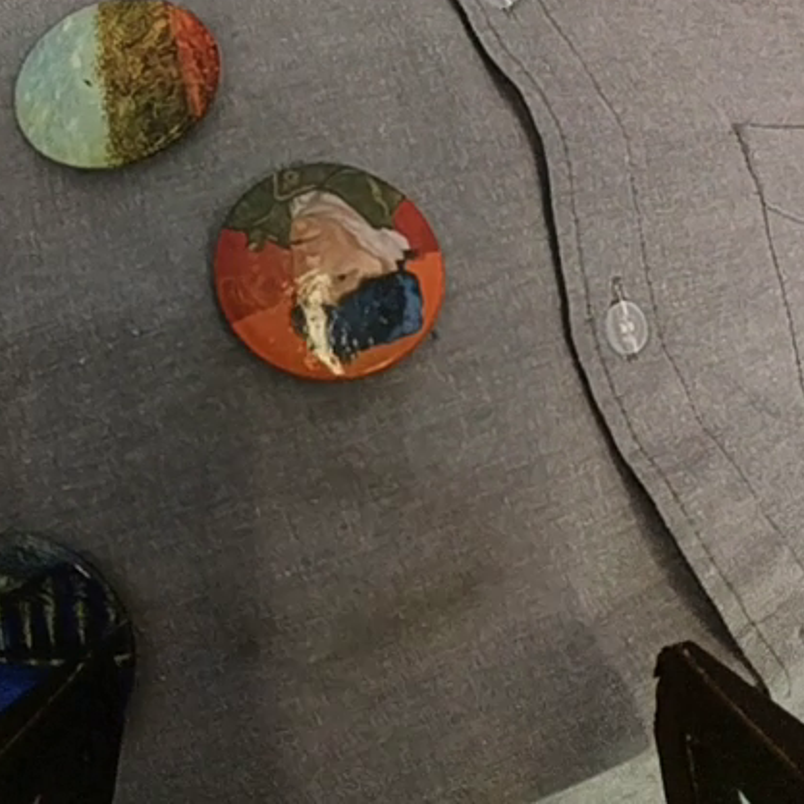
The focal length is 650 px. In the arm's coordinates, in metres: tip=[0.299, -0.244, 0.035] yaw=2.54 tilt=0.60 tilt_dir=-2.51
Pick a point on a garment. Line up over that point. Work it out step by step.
Garment: pixel (409, 583)
Going straight down, the gripper lands at: (358, 645)
Offset right in the image ~ 0.011 m
Offset up in the image ~ 0.012 m
Image right, in the arm's axes = (cos(yaw), sin(yaw)) = (cos(2.54), sin(2.54)) = (-0.824, 0.566)
Image up, in the arm's axes = (-sin(yaw), cos(yaw)) = (-0.566, -0.824)
Move = offset right * image right + offset up * image up = 0.011 * (-0.824, 0.566) + 0.012 * (-0.566, -0.824) = (-0.016, -0.004) m
Goal = tip + move = (0.299, -0.244) + (-0.016, -0.004) = (0.283, -0.248) m
Length of the move = sqrt((-0.016)**2 + (-0.004)**2) = 0.016 m
Lined up already (within 0.02 m)? 0.016 < 0.02, so yes
